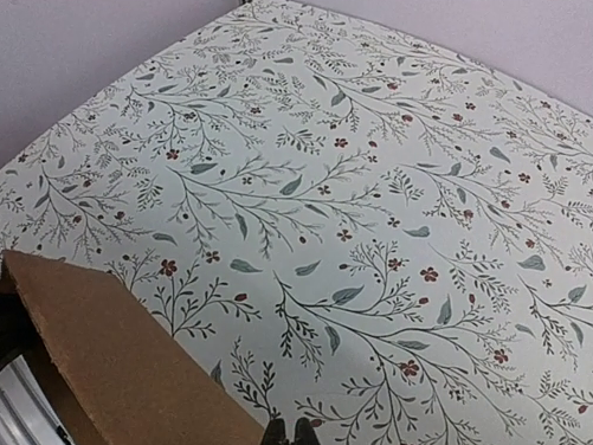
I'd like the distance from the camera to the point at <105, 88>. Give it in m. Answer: 0.588 meters
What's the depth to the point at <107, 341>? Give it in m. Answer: 0.128 meters
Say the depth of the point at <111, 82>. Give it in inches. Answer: 25.6 inches
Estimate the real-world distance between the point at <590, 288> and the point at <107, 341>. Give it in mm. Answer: 446 millimeters
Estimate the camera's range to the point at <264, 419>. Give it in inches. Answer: 11.7 inches
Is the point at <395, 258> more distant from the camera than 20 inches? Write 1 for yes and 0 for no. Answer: 0
